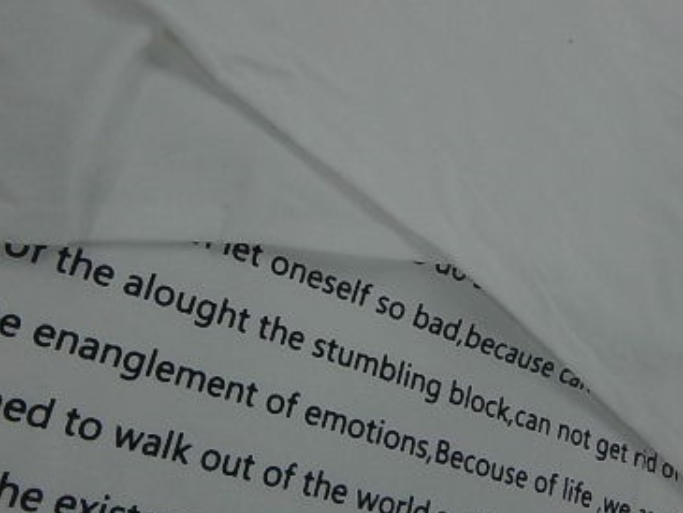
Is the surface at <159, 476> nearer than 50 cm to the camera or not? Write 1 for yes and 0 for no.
1
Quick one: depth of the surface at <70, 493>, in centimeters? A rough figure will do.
Somewhere near 27 cm.
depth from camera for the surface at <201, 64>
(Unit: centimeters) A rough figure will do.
Approximately 30 cm.
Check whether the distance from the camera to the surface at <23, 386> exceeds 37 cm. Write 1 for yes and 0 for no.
0
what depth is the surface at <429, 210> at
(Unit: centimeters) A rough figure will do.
33 cm from the camera.
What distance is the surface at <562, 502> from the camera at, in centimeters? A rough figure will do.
About 36 cm.
